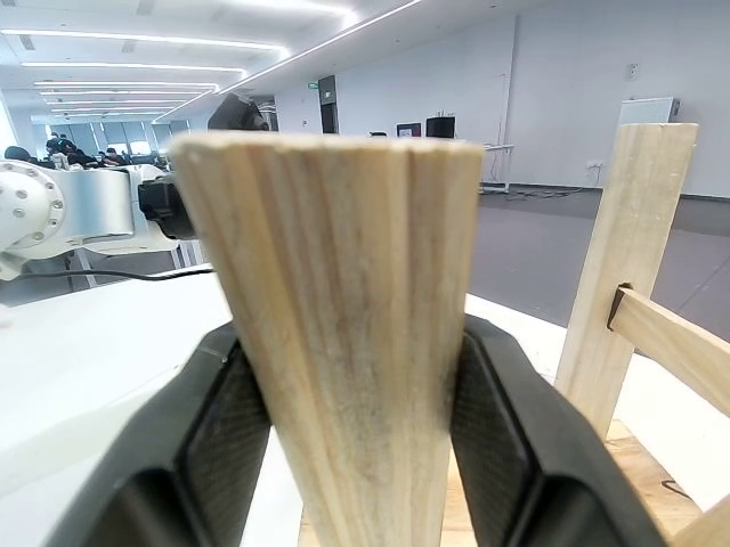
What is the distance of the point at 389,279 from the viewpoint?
0.060 metres

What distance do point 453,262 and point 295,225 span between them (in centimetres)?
2.8

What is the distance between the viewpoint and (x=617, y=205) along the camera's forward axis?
7.25 inches

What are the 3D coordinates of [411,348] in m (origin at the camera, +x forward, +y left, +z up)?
(0.067, -0.009, -0.011)

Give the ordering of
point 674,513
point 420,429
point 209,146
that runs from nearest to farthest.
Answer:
1. point 209,146
2. point 420,429
3. point 674,513

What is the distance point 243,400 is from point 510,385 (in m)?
0.049

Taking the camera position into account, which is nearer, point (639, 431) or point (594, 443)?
point (594, 443)

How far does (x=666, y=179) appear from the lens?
0.166 m

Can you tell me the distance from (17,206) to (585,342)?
37.0 cm

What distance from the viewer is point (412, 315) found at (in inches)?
2.52

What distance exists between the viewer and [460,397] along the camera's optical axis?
7.6 cm

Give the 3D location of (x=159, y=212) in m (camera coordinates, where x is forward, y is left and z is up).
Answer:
(0.262, 0.154, 0.061)

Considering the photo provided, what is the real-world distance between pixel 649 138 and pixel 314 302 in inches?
7.34

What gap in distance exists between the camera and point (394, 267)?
60 mm

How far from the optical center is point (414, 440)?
3.15 inches

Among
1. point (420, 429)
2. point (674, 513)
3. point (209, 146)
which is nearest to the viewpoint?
point (209, 146)

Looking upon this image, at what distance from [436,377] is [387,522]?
4.9 cm

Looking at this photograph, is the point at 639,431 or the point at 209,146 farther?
the point at 639,431

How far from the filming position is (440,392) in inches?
2.95

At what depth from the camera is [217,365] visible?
0.210 ft

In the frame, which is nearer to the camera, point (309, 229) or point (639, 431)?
point (309, 229)

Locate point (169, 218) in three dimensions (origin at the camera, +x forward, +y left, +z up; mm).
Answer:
(264, 147, 57)

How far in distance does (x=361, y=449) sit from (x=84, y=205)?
0.896 feet
